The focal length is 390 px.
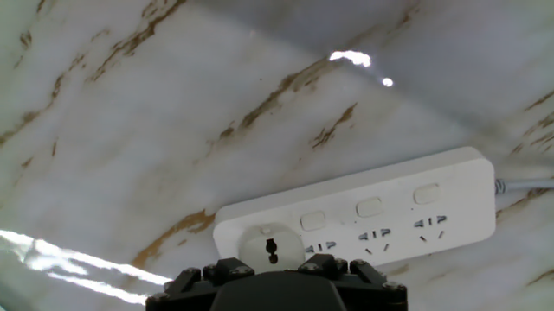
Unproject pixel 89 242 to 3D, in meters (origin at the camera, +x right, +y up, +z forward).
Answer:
(-0.157, -0.067, 0.322)

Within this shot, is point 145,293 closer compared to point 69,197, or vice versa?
point 69,197

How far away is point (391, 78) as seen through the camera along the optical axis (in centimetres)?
27.9

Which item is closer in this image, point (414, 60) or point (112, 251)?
point (414, 60)

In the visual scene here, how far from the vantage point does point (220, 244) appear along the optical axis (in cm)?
29.8

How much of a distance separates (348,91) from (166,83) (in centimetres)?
12.8

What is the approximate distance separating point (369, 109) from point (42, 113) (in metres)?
0.23

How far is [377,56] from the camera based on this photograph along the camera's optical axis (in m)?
0.27

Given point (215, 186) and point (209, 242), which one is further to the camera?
point (209, 242)

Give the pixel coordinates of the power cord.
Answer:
(530,185)

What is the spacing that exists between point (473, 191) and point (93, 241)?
0.984ft

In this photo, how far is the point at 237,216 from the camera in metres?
0.29

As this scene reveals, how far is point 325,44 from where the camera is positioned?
0.875ft

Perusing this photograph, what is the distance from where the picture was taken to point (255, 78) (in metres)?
0.27

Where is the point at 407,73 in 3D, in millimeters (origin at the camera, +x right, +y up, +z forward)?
(90, 62, 278)

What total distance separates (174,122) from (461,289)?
0.976 feet

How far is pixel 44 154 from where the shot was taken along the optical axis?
0.29 metres

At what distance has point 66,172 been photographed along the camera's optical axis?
29.6cm
